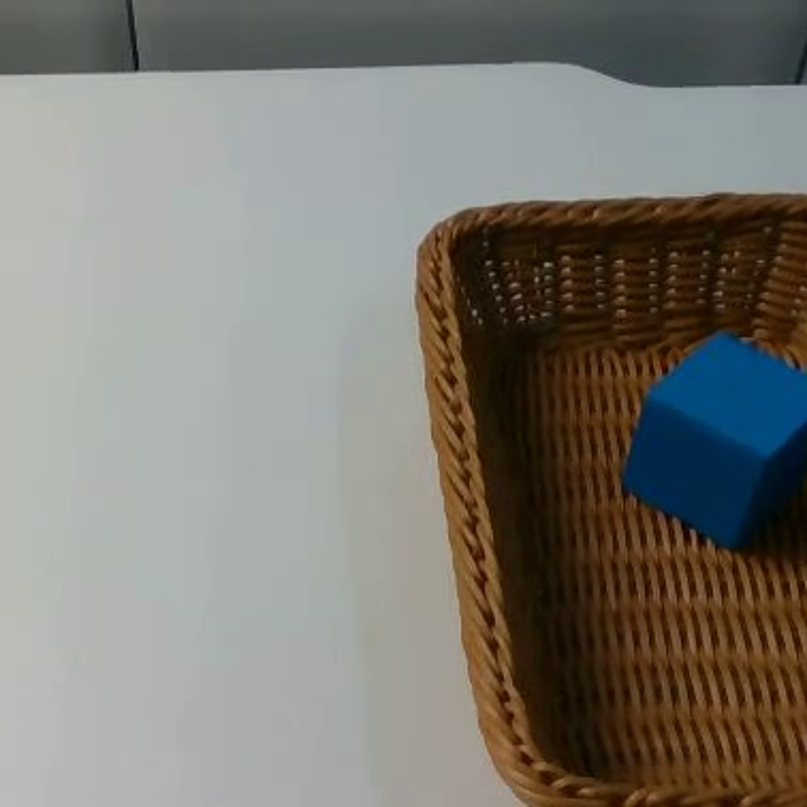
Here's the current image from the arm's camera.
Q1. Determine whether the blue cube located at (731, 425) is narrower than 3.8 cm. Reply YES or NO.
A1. NO

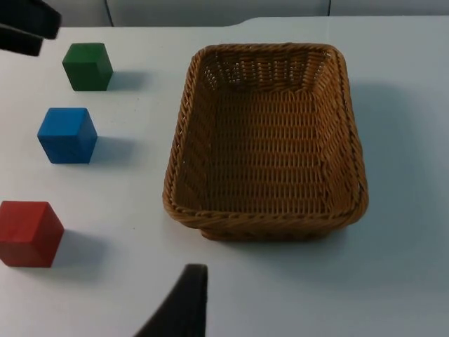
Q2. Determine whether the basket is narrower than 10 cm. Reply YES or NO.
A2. NO

